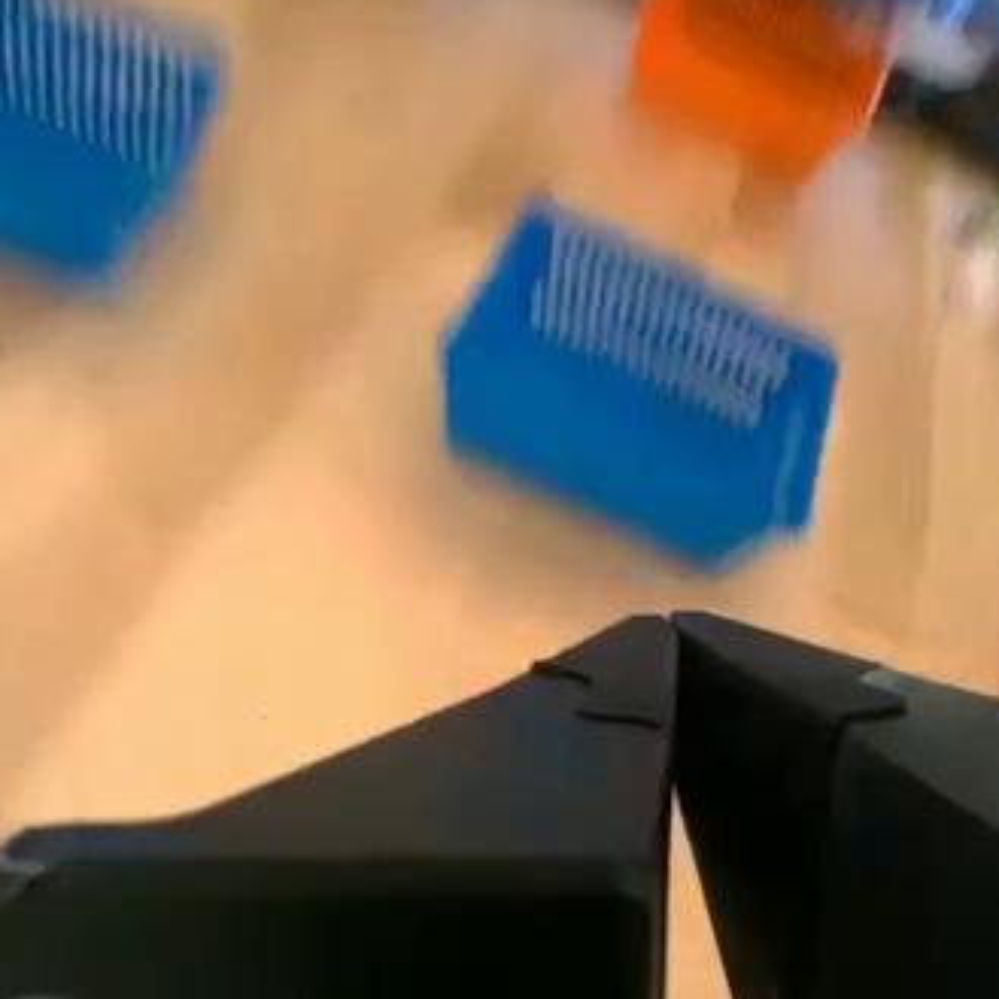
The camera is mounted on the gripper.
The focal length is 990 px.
the blue basket seen at [636, 393] distance along gripper axis (centimetres) ... 33.6
